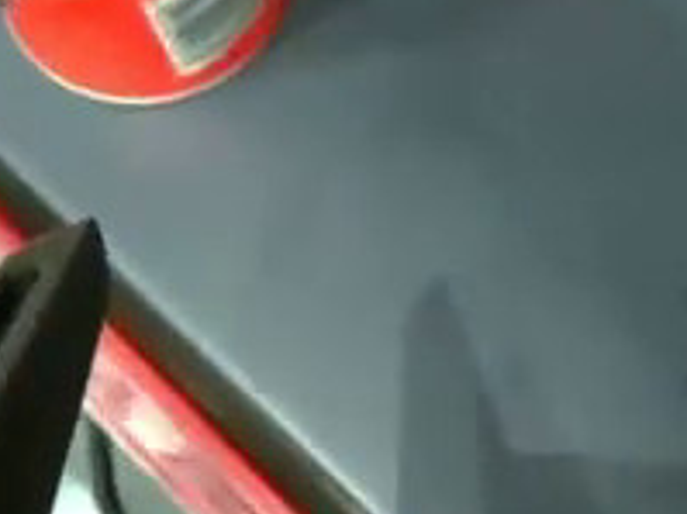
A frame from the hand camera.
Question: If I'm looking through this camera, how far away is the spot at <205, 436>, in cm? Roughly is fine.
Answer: Approximately 25 cm.

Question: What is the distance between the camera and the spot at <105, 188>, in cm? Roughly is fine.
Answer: Approximately 27 cm.

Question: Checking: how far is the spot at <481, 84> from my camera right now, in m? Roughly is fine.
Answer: Approximately 0.26 m.

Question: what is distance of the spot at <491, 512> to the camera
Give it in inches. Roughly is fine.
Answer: Approximately 9 in.

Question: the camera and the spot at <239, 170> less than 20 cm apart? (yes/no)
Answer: No.

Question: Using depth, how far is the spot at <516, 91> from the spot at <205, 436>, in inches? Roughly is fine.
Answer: Approximately 4 in.

